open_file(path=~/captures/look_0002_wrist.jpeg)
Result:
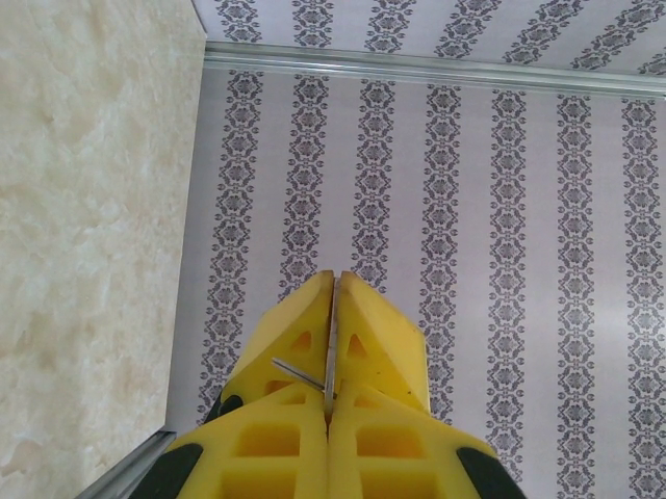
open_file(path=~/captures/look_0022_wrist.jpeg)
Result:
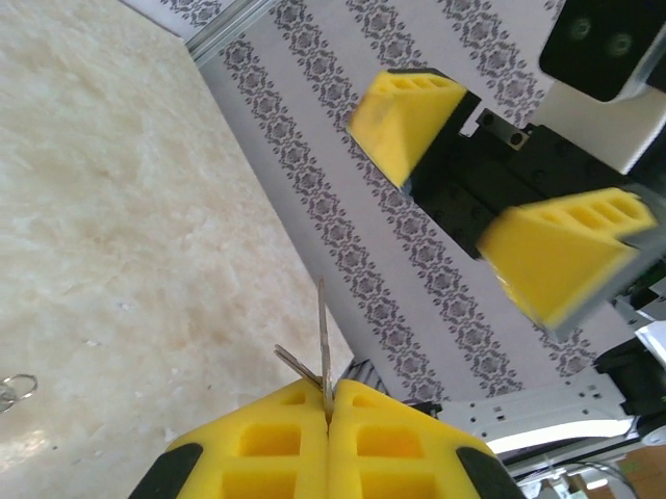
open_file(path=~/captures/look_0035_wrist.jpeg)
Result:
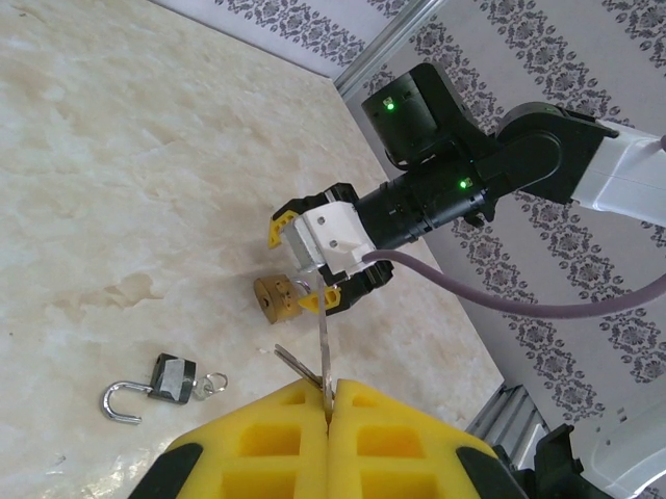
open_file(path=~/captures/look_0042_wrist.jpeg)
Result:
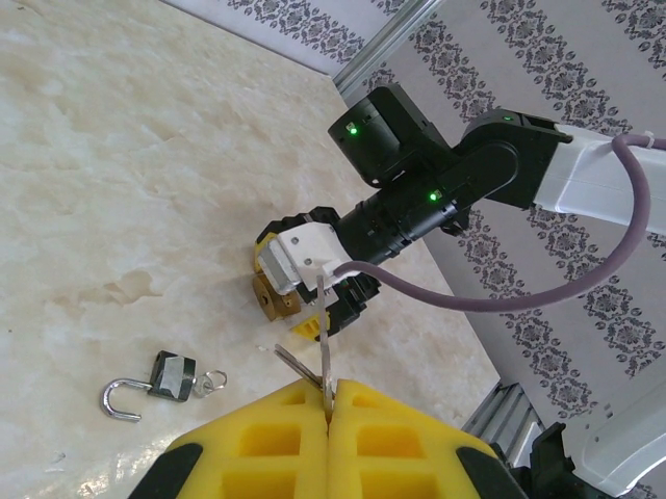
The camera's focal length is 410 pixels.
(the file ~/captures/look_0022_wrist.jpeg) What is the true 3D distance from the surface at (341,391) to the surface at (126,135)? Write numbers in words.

Five hundred two millimetres.

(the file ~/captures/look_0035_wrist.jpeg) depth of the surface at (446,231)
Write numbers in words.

Eight hundred thirty-two millimetres.

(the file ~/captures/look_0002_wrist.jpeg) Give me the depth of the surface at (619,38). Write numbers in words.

Seven hundred sixteen millimetres.

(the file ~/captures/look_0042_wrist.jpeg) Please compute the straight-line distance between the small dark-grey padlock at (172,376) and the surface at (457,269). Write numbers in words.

Six hundred forty-nine millimetres.

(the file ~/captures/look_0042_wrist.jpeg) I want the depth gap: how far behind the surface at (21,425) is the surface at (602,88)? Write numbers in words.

Four hundred twenty-six millimetres.

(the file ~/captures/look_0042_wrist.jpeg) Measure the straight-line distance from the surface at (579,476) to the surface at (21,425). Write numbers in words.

Four hundred eighty millimetres.

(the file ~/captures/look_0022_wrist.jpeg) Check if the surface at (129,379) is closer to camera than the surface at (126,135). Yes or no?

Yes.

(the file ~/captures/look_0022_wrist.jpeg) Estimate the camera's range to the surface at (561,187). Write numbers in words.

One hundred seventy-eight millimetres.

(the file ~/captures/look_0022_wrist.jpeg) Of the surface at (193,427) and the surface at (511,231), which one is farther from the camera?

The surface at (193,427).

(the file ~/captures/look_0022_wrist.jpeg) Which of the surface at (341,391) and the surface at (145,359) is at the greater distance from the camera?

The surface at (145,359).

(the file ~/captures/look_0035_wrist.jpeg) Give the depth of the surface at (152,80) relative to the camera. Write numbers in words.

Four hundred seventy-seven millimetres.

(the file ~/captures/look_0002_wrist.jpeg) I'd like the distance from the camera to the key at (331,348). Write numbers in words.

Ninety-six millimetres.

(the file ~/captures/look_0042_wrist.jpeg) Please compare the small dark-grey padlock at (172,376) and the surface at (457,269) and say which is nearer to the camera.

The small dark-grey padlock at (172,376).

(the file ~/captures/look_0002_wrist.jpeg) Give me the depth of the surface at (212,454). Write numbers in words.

Sixty-two millimetres.

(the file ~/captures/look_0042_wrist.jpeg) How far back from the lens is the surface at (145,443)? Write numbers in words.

Two hundred seventy-five millimetres.

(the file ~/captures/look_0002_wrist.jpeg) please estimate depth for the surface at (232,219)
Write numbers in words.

Seven hundred eighty-nine millimetres.

